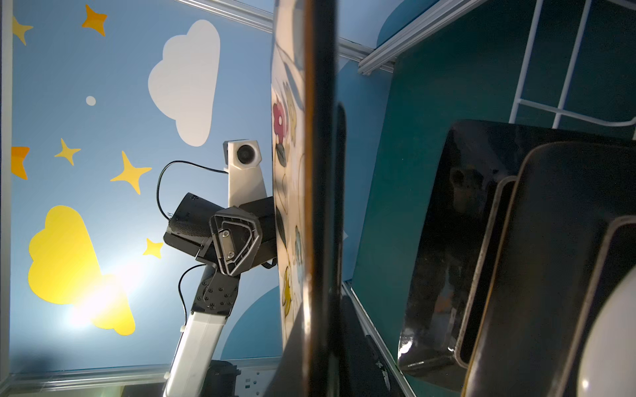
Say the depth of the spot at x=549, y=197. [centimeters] 12
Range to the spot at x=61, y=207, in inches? 23
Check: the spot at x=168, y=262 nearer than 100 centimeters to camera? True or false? true
